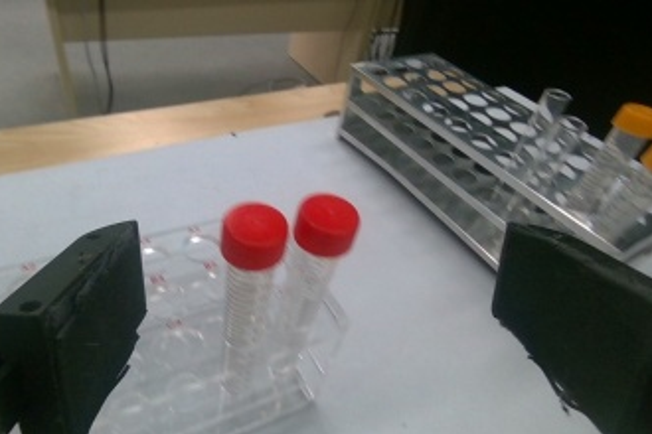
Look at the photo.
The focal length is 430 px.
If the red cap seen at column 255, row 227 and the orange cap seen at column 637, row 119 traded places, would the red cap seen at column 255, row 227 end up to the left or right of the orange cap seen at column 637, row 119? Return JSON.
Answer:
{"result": "right"}
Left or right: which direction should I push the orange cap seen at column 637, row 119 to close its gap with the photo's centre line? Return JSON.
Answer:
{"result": "left"}
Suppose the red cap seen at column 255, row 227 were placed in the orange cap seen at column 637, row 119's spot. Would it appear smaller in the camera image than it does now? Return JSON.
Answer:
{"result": "yes"}
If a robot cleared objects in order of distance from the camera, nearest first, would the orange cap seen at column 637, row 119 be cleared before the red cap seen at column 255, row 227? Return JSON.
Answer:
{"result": "no"}
